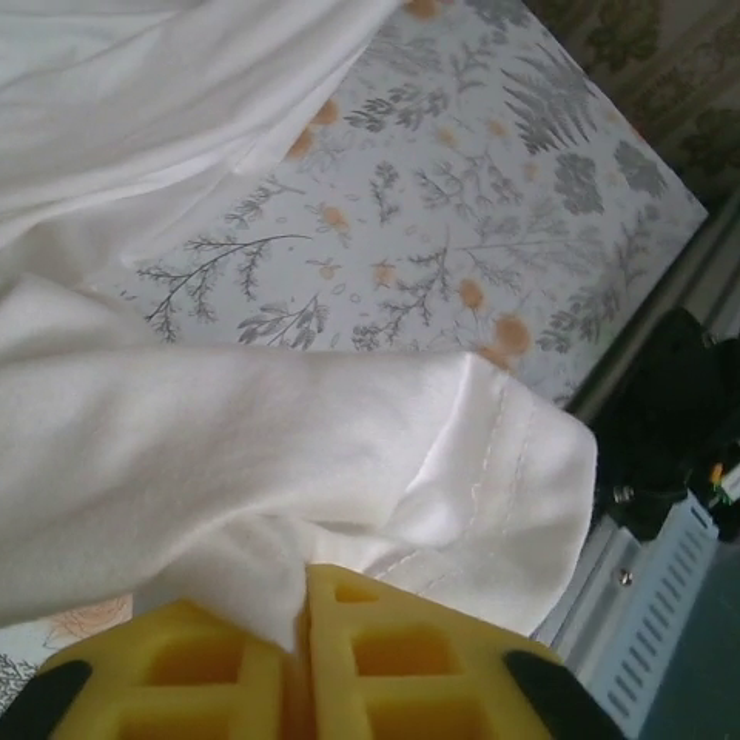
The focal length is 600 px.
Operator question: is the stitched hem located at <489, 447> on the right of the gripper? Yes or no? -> yes
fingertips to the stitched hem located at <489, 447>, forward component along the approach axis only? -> 35 millimeters
